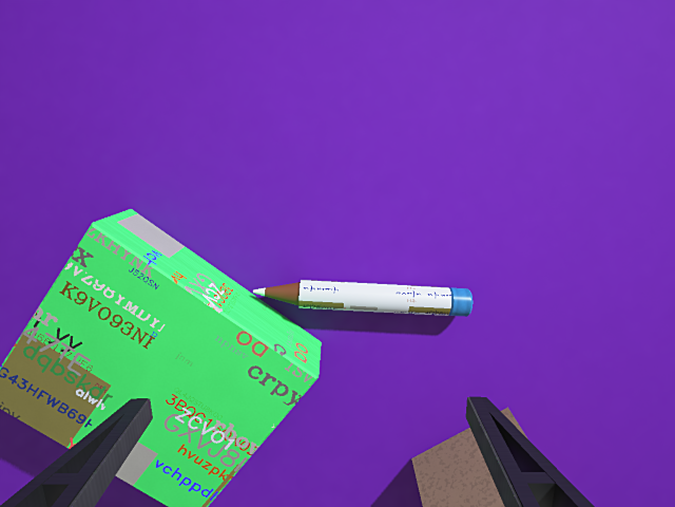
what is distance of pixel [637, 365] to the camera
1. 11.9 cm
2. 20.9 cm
2.
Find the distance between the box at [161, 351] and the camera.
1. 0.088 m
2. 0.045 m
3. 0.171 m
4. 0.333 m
3.
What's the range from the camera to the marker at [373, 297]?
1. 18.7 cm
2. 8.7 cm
1.
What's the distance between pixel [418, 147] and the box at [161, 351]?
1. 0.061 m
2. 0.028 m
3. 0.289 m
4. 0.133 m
4.
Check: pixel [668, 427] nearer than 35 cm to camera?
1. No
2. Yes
2.
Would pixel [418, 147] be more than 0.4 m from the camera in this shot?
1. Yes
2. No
2.
